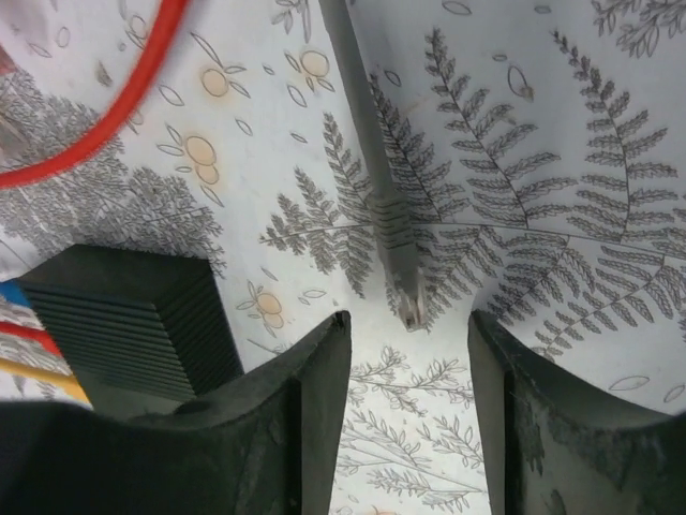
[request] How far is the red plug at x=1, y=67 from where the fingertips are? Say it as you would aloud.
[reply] Six inches
